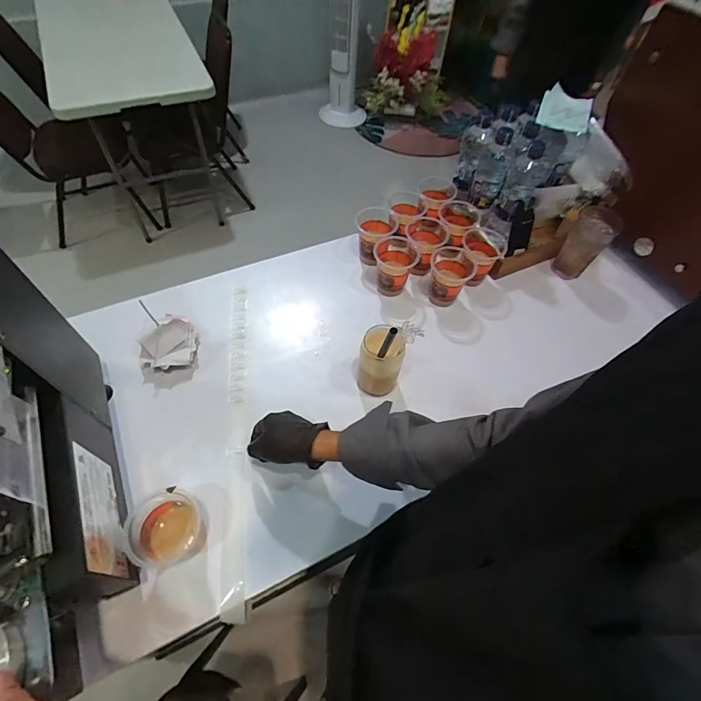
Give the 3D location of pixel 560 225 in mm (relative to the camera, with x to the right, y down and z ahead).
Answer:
(490, -293, 924)

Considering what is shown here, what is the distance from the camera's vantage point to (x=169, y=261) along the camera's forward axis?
2194mm

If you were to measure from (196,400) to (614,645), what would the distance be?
2.103 feet

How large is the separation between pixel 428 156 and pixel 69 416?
249.8 cm

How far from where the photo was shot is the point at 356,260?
880mm

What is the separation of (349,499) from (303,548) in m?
0.10

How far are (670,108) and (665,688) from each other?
1.04 m

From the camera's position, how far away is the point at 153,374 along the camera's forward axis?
709mm

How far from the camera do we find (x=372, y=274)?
0.87 metres

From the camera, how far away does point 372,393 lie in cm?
70.9

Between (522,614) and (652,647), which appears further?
(522,614)

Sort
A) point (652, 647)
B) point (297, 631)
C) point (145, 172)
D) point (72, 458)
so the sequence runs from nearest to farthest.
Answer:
point (652, 647) → point (72, 458) → point (297, 631) → point (145, 172)

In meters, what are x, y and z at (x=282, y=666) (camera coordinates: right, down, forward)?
(-0.204, 0.954, 1.191)

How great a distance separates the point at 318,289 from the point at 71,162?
1.70 m

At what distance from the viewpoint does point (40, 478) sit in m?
0.40

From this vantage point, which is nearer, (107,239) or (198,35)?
(107,239)

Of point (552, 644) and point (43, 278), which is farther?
point (43, 278)

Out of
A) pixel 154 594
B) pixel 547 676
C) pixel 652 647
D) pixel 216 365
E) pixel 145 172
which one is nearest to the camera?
pixel 652 647

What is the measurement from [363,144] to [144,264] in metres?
1.55

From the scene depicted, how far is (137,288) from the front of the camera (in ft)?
7.16

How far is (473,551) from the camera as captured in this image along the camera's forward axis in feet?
1.05

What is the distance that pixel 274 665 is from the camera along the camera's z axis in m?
1.19

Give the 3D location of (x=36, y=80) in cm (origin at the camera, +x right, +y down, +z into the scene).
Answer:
(-147.8, -127.0, 186.1)
